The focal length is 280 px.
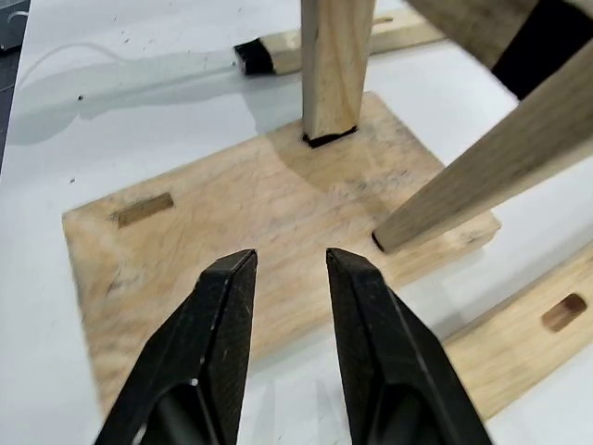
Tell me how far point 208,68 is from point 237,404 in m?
0.305

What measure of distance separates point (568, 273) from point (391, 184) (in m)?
0.110

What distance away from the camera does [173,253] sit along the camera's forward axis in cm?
17.6

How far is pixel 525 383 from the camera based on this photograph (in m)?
0.137

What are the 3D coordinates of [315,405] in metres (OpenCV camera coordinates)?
(0.012, 0.091, 0.154)

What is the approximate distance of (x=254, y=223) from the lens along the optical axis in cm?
18.2

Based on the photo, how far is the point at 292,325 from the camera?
0.510ft

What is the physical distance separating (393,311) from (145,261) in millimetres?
158

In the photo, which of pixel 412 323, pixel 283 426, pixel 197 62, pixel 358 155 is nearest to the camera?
pixel 412 323

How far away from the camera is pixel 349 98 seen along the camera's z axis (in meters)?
0.189

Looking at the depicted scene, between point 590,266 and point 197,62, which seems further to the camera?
point 197,62

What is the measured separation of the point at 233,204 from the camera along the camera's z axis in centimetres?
18.9

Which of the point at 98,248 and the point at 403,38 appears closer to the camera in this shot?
the point at 98,248

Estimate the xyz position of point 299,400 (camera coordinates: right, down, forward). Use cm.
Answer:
(0.3, 8.8, 15.5)

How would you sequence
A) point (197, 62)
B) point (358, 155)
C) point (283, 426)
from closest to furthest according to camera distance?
1. point (283, 426)
2. point (358, 155)
3. point (197, 62)

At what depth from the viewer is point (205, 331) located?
0.060 m

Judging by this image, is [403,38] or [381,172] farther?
[403,38]

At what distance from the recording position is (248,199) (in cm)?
19.1

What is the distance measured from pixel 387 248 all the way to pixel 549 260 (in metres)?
0.110

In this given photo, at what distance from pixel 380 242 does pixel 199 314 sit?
0.429 ft

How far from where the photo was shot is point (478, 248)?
0.185 m

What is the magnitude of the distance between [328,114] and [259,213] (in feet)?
0.274

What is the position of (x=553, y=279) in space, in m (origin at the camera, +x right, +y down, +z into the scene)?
(0.146, 0.023, 0.158)
